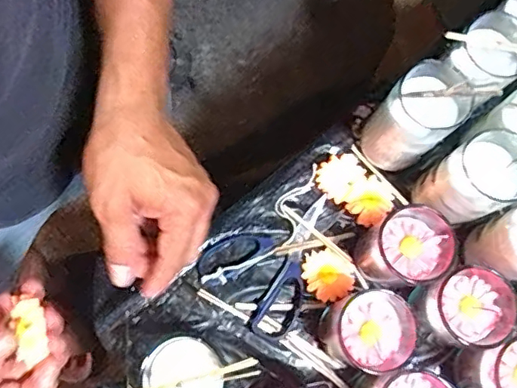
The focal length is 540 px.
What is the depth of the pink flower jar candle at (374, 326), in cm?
51.0
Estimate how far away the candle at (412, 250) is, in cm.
52.0
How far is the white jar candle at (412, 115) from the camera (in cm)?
53.1
